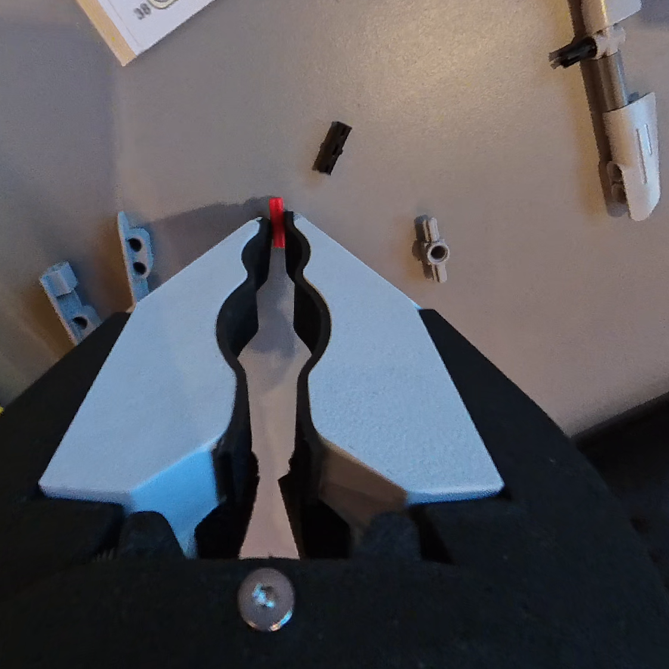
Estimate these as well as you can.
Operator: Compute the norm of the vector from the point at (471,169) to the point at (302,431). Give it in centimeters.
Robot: 11.6 cm
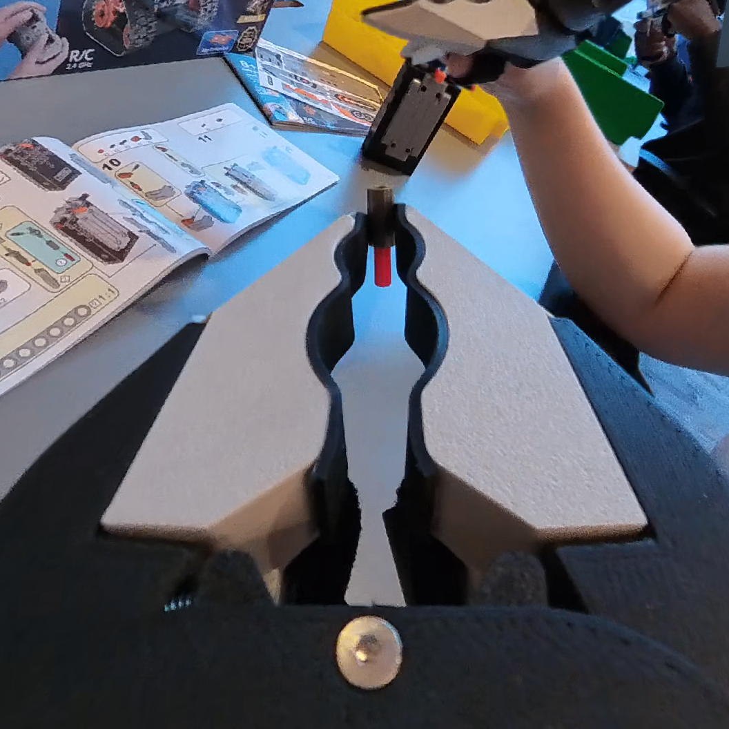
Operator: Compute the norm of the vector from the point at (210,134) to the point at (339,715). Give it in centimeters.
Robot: 46.6 cm
